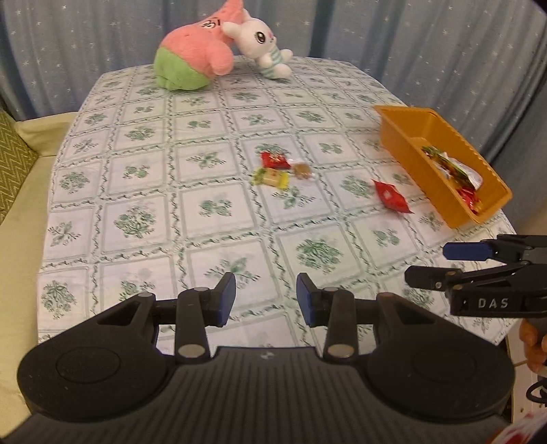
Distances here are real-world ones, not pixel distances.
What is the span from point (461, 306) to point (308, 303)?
11.6cm

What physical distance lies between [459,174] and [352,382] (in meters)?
0.52

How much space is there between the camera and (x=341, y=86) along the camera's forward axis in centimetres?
57.0

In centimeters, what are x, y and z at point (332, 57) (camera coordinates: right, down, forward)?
(23.6, -56.9, 76.6)

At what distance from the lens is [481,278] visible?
12.7 cm

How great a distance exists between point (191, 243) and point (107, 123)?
12.27 inches

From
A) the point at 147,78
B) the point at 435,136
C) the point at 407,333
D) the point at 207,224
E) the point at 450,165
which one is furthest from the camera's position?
the point at 147,78

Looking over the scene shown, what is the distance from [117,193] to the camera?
29.8 cm

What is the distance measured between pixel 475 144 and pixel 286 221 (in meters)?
1.34

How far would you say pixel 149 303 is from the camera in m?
0.08

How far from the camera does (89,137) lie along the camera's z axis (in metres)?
0.35

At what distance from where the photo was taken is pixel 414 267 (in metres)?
0.19

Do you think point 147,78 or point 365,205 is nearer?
point 365,205

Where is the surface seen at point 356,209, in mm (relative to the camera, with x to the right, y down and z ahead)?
(122, -9, 331)

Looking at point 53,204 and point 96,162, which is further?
point 96,162

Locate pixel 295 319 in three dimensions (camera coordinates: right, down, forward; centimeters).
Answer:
(2.8, 10.1, 23.6)

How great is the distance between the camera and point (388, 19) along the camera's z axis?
645 mm

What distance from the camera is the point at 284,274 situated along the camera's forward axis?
10.41 inches

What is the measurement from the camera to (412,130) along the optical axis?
1.519 ft

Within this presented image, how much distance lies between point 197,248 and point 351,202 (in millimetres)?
211

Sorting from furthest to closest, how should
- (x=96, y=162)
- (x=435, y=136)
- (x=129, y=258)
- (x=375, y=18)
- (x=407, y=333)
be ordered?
1. (x=375, y=18)
2. (x=435, y=136)
3. (x=96, y=162)
4. (x=129, y=258)
5. (x=407, y=333)

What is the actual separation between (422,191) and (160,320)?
0.43m

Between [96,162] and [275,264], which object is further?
[96,162]
